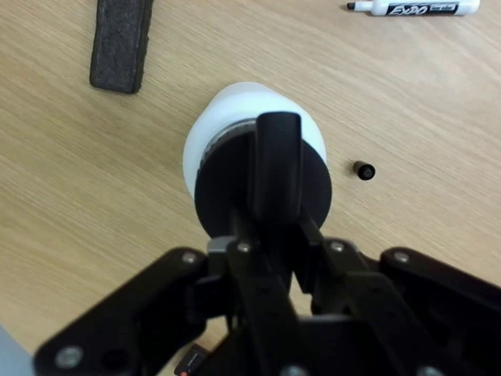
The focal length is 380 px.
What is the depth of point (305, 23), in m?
0.390
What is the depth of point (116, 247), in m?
0.488
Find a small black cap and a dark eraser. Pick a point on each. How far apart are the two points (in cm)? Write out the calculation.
Small black cap: pixel (364, 170), depth ≈ 40.2 cm
Dark eraser: pixel (125, 40), depth ≈ 39.0 cm
Gap across the image ≈ 28.1 cm
Depth gap = 40.2 − 39.0 = 1.2 cm
Straight-line distance = √(gap across the image² + depth gap²) = √(28.1² + 1.2²) = 28.1 cm
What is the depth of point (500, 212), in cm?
43.0
